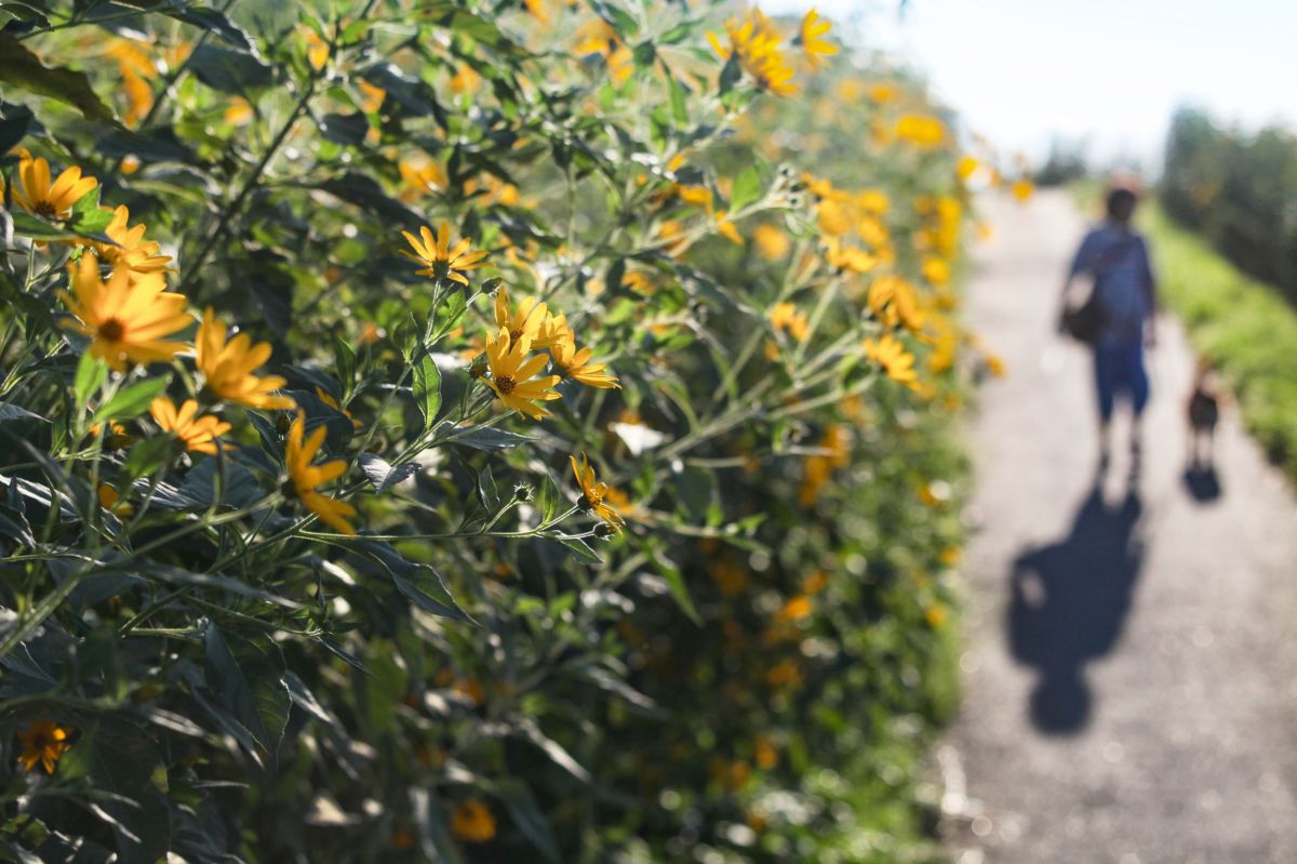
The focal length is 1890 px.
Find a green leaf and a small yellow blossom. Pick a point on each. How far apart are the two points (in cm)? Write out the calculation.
Green leaf: pixel (249, 683), depth ≈ 106.7 cm
Small yellow blossom: pixel (124, 314), depth ≈ 100.9 cm
Difference in the image plane ≈ 21.2 cm
Depth difference = 106.7 - 100.9 = 5.8 cm
Straight-line distance = √(difference in the image plane² + depth difference²) = √(21.2² + 5.8²) = 22.0 cm
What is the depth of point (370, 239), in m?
1.21
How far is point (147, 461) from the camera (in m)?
1.02
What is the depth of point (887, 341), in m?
1.22
